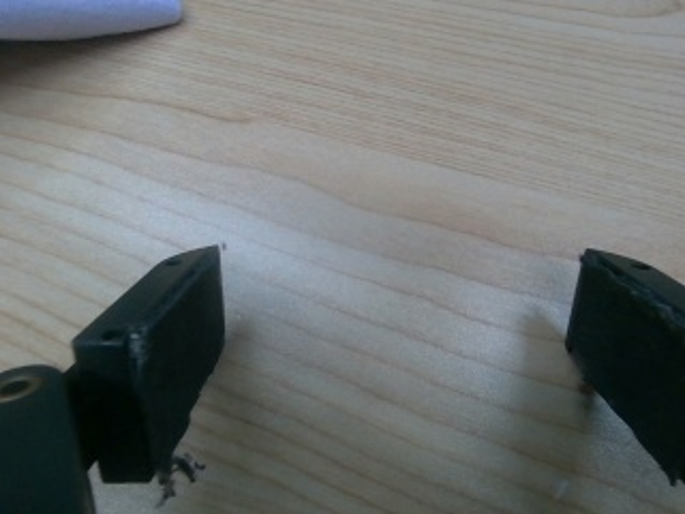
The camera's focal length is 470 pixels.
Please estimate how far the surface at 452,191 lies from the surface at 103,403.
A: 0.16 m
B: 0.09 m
B
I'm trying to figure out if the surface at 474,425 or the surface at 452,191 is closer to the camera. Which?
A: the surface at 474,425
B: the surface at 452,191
A
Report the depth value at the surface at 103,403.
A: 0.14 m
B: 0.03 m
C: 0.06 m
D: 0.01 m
C
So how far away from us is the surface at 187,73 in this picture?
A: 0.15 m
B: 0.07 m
A
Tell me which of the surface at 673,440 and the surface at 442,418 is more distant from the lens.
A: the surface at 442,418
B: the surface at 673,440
A
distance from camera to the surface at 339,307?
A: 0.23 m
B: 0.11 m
B
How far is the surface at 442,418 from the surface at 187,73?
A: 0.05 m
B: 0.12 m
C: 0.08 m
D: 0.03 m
B
